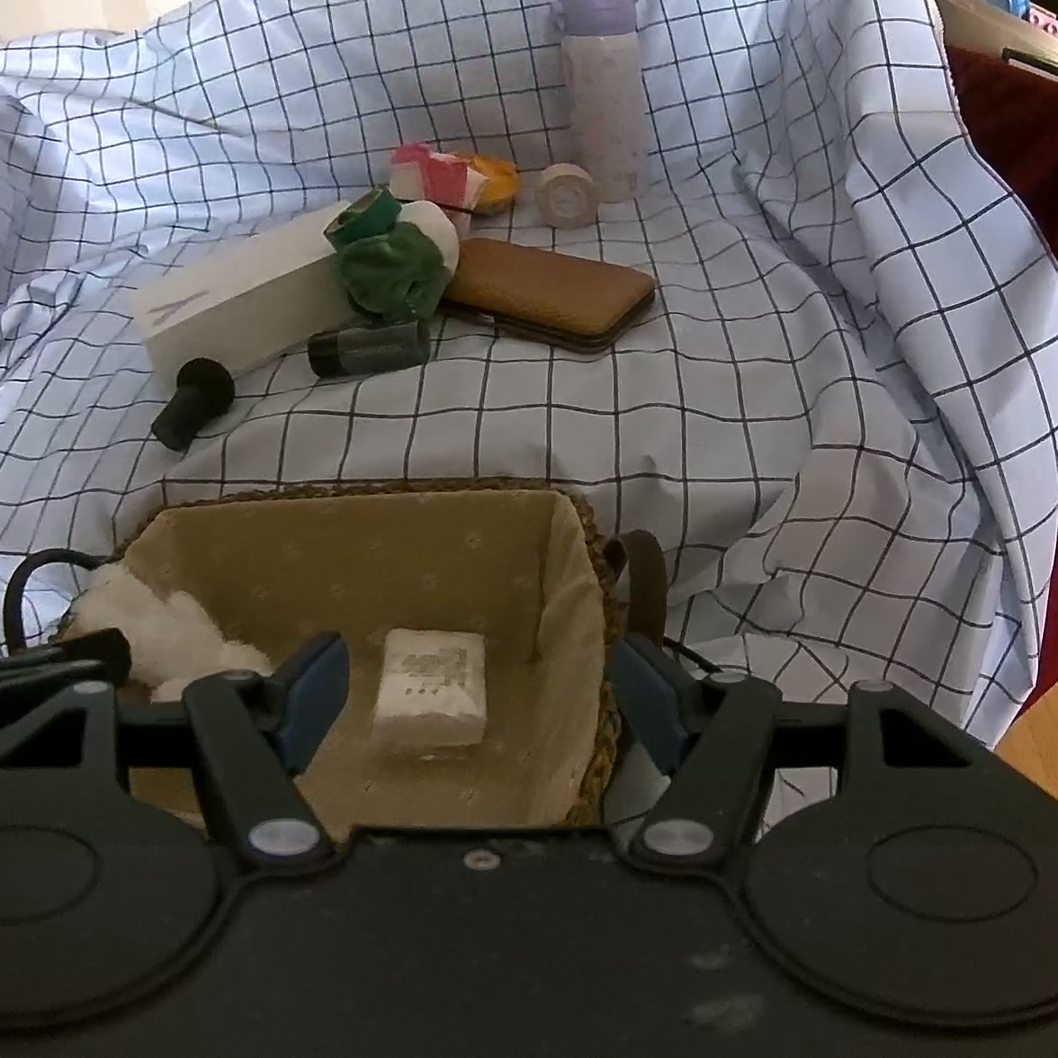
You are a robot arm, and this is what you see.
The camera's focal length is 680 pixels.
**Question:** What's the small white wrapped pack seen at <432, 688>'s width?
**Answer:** roughly 0.047 meters

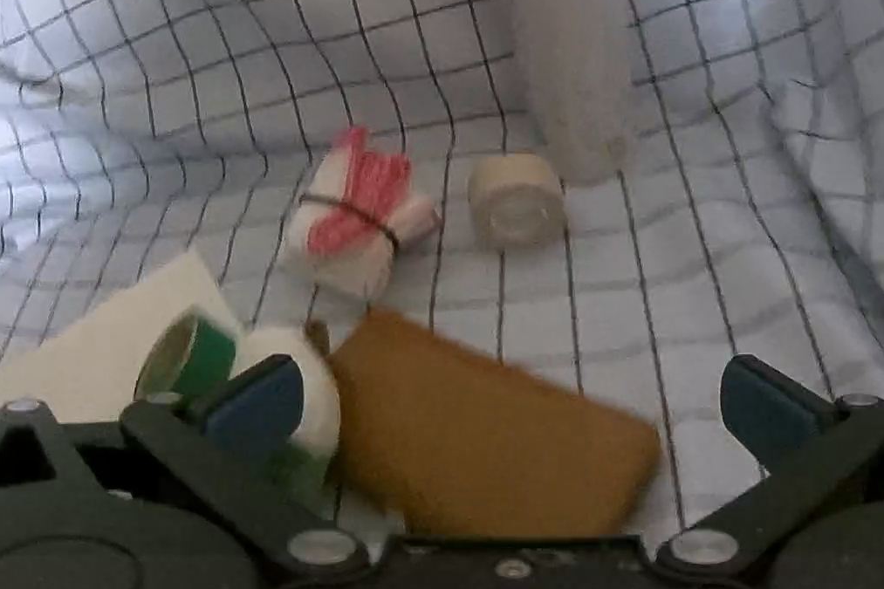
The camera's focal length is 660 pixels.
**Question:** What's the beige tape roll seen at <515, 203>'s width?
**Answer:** roughly 0.046 meters

